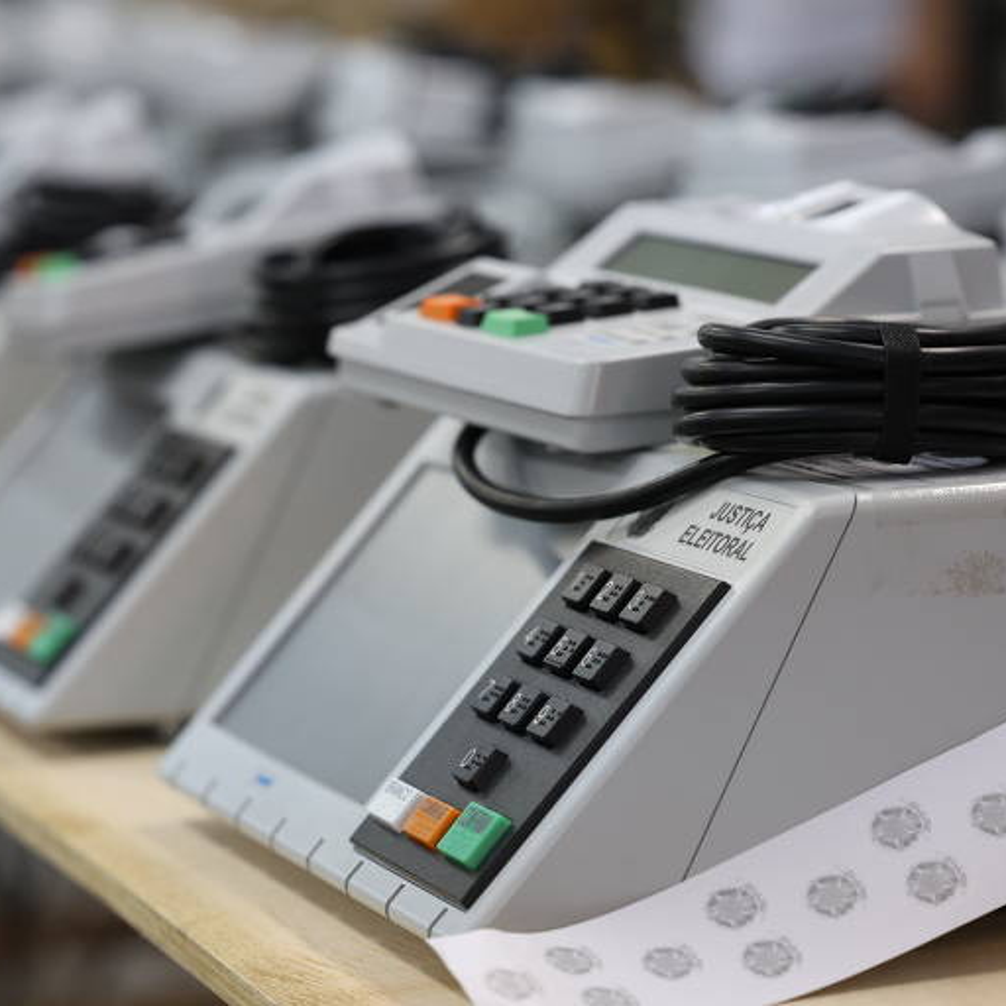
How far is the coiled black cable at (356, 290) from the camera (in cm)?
171.9
